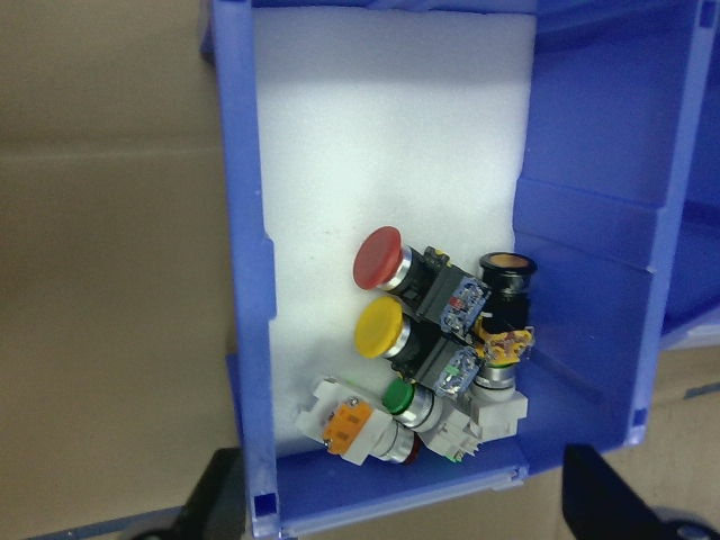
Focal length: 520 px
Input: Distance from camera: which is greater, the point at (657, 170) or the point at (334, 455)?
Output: point at (334, 455)
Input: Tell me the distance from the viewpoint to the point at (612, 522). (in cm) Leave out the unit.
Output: 11.6
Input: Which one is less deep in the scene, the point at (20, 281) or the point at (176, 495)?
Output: point at (20, 281)
